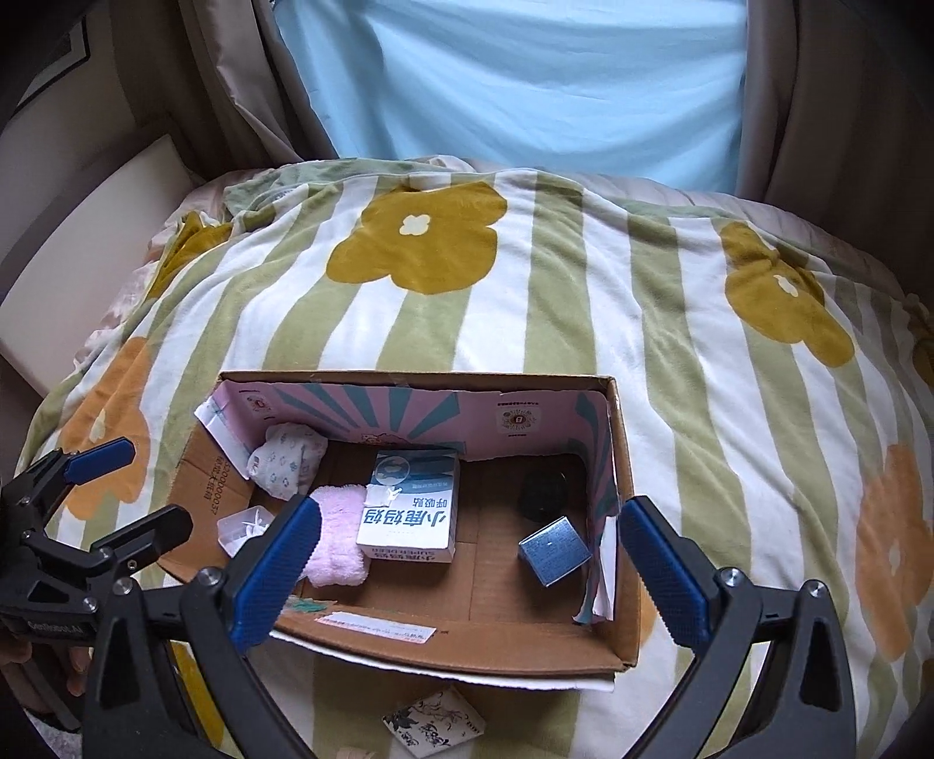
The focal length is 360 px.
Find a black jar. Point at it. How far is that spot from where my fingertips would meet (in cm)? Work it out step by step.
Where the fingertips would meet: pixel (470, 497), depth ≈ 12.9 cm
Black jar: pixel (543, 492), depth ≈ 25.5 cm
Ahead = object depth - fingertip depth = 25.5 - 12.9 = 12.6 cm
Right of the fingertips ≈ 5.5 cm
Down from the fingertips ≈ 3.2 cm
Straight-line distance = √(ahead² + right² + down²) = √(12.6² + 5.5² + 3.2²) = 14.1 cm
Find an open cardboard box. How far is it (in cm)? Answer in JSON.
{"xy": [467, 641], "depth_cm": 15.7}
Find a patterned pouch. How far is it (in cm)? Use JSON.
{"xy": [288, 461], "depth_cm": 26.5}
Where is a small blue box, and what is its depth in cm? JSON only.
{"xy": [551, 552], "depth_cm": 20.7}
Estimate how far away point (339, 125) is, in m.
0.711
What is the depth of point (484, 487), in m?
0.273
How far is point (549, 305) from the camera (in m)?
0.371
